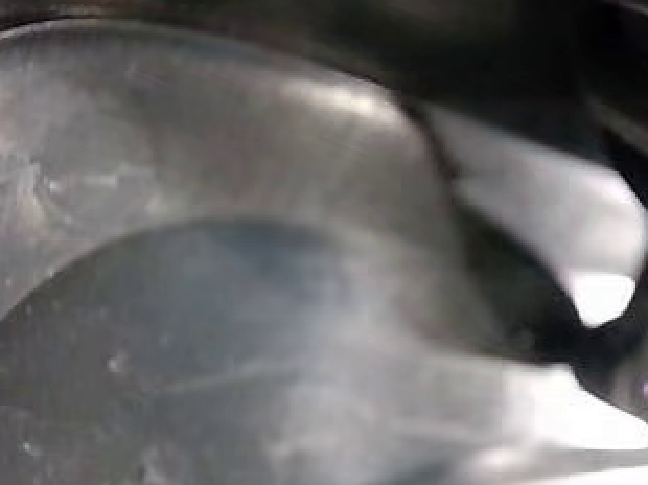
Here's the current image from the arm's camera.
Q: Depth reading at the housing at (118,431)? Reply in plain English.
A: The distance from the camera to the housing at (118,431) is 8.7 centimeters.
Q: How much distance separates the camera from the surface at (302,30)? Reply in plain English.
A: The camera is separated from the surface at (302,30) by 9.6 centimeters.
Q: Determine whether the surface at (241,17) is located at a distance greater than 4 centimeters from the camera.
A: Yes.
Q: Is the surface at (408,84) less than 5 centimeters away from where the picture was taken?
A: No.
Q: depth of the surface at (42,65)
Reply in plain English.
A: In camera coordinates, the surface at (42,65) has a depth of 8.9 centimeters.
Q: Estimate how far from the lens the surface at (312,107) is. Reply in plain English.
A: In camera coordinates, the surface at (312,107) has a depth of 10.2 centimeters.
